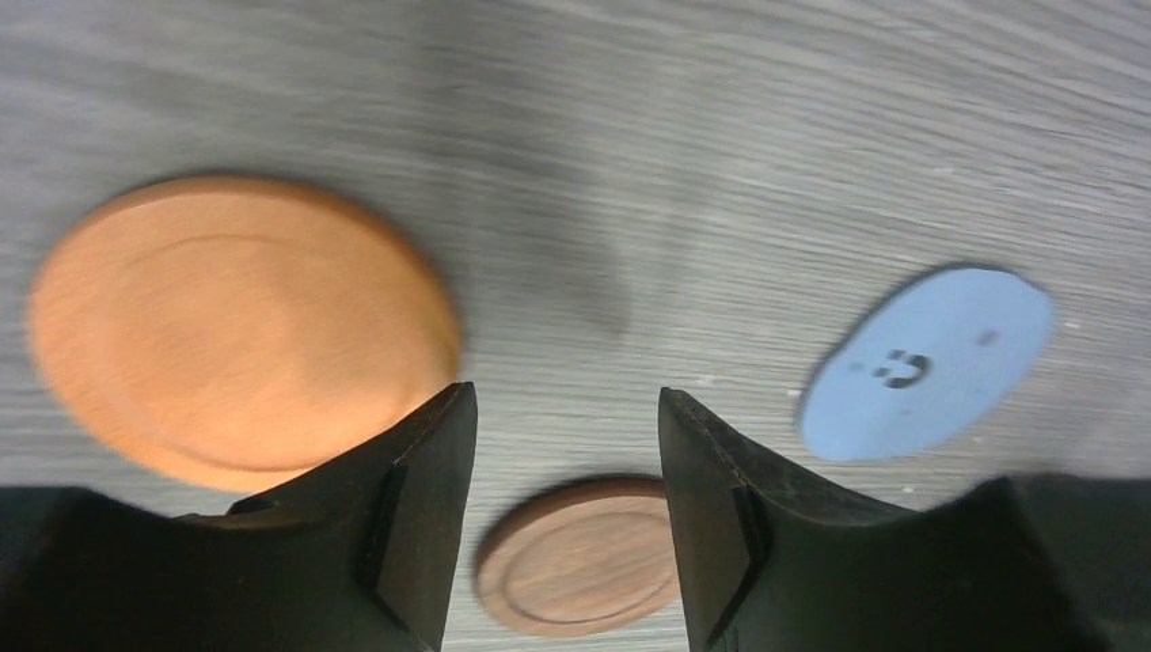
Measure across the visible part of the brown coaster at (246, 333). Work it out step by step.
Actual size ≈ 8.8 cm
Edges: (68, 408), (400, 238)
Size in the image = √((400 − 68)² + (408 − 238)²) = 373 px
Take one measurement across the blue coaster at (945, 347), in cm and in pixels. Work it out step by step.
Actual size ≈ 8.5 cm
Edges: (833, 459), (1016, 276)
Size in the image = √((1016 − 833)² + (459 − 276)²) = 259 px
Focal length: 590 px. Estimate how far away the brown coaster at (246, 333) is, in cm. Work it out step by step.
Distance from the camera = focal length × actual size ÷ size in the image = 590 × 8.8 ÷ 373 = 13.9 cm
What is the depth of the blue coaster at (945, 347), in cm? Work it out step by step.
Distance from the camera = focal length × actual size ÷ size in the image = 590 × 8.5 ÷ 259 = 19.4 cm
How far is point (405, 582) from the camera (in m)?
0.088
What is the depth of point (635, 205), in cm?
14.2
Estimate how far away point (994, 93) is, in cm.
14.5
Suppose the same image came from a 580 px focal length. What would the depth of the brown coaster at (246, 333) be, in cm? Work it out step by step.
Distance from the camera = focal length × actual size ÷ size in the image = 580 × 8.8 ÷ 373 = 13.7 cm
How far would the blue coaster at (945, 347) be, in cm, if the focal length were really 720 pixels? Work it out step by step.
Distance from the camera = focal length × actual size ÷ size in the image = 720 × 8.5 ÷ 259 = 23.6 cm
